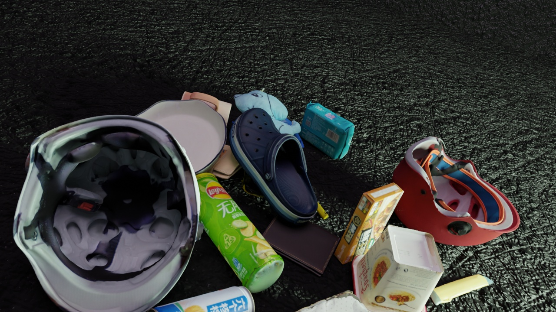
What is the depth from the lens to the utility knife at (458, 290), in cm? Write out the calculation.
Edges: (431, 299), (489, 278)
Actual span across the line of sight ≈ 10.7 cm
Span in pixels = √((489 − 431)² + (299 − 278)²) = 62 px
Focal length ≈ 400 px
Depth = focal length × actual span / span in pixels = 400 × 10.7 / 62 = 69.0 cm
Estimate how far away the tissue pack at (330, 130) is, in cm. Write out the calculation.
Edges: (302, 118), (350, 146)
Actual span across the line of sight ≈ 12.9 cm
Span in pixels = √((350 − 302)² + (146 − 118)²) = 56 px
Depth = focal length × actual span / span in pixels = 400 × 12.9 / 56 = 92.1 cm
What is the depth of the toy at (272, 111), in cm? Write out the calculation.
Edges: (234, 95), (300, 130)
Actual span across the line of sight ≈ 16.7 cm
Span in pixels = √((300 − 234)² + (130 − 95)²) = 75 px
Depth = focal length × actual span / span in pixels = 400 × 16.7 / 75 = 89.1 cm
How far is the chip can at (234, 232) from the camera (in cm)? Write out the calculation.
Edges: (196, 176), (278, 277)
Actual span across the line of sight ≈ 21.3 cm
Span in pixels = √((278 − 196)² + (277 − 176)²) = 130 px
Depth = focal length × actual span / span in pixels = 400 × 21.3 / 130 = 65.5 cm
